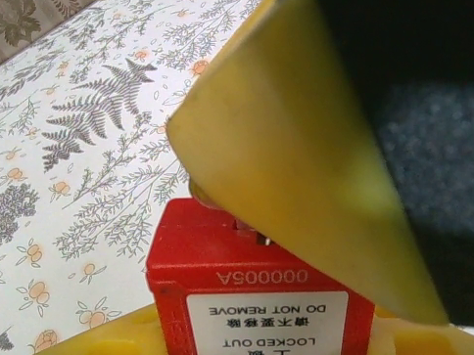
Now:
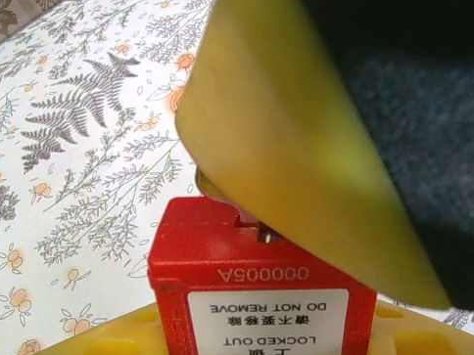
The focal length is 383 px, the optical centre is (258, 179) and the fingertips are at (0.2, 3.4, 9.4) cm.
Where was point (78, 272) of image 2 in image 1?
[94, 267]
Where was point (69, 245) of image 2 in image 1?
[86, 241]
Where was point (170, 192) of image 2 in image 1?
[183, 192]
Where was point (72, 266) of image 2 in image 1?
[89, 261]
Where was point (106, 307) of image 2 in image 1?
[120, 301]
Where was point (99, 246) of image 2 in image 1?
[114, 243]
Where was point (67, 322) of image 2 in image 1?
[83, 314]
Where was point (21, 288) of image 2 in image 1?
[39, 281]
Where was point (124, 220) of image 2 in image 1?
[139, 218]
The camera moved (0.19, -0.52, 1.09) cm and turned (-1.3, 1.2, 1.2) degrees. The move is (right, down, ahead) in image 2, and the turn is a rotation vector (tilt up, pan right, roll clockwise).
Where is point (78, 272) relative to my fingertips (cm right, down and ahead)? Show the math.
In image 1: (94, 267)
Lens distortion: small
With the camera's turn undone = (94, 267) rotated by (1.3, -1.2, -1.2) degrees = (87, 262)
Parallax in y = 262 - 272 = -10 px
Pixels from centre = 262 - 179 = 83 px
Depth = (focal length · move down - pixels from centre · move ahead) / parallax = (383 · (-0.52) - 83 · 1.09) / (-10) = (-199.16 - 90.47) / (-10) = -289.63 / (-10) = 29.0 cm
Right of the camera ≈ -13.8 cm
Down from the camera ≈ 7.1 cm
From the fingertips = (right, down, depth) - fingertips = (-13.8, 7.1, 29.0) - (0.2, 3.4, 9.4) = (-14.0, 3.7, 19.6) cm
Between the fingers? no
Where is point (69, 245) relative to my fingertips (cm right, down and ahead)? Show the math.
In image 1: (86, 241)
Lens distortion: small
With the camera's turn undone = (86, 241) rotated by (1.3, -1.2, -1.2) degrees = (78, 236)
Parallax in x = 78 - 69 = 9 px, too small to triangulate
Depth ≈ 29.8 cm
Right of the camera ≈ -14.9 cm
Down from the camera ≈ 5.2 cm
From the fingertips = (right, down, depth) - fingertips = (-14.9, 5.2, 29.8) - (0.2, 3.4, 9.4) = (-15.1, 1.8, 20.4) cm
Between the fingers? no
